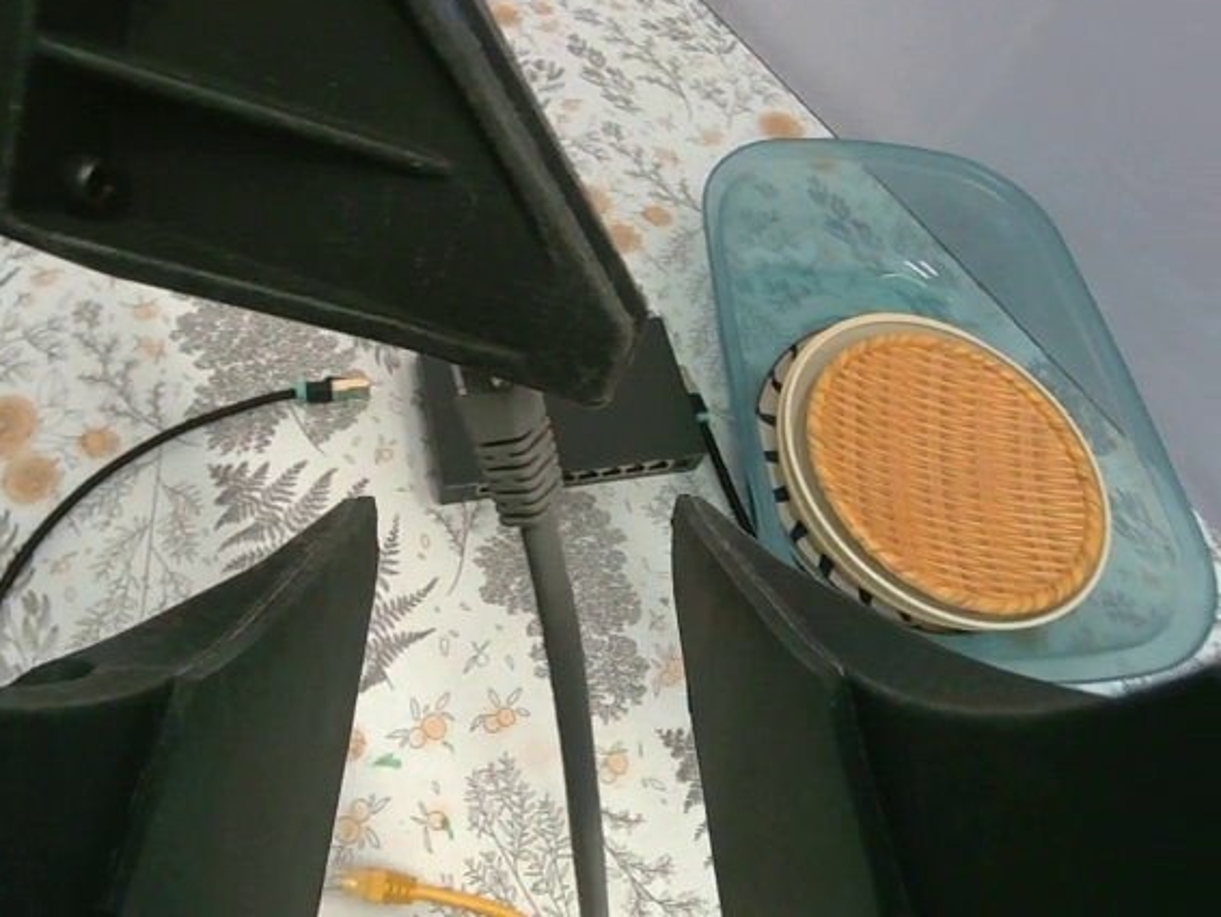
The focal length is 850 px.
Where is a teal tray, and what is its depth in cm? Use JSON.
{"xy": [829, 231], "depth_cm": 64.1}
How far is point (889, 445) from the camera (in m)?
0.495
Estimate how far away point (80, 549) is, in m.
0.446
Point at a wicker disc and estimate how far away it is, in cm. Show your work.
Location: (965, 480)
Edges: (838, 354), (1077, 594)
Size in the image = sqrt((1077 - 838)^2 + (594 - 354)^2) = 339 px
Physical size: about 18.0 cm
Depth = focal length * physical size / size in the image = 850 * 18.0 / 339 = 45.1 cm
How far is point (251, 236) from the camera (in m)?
0.111
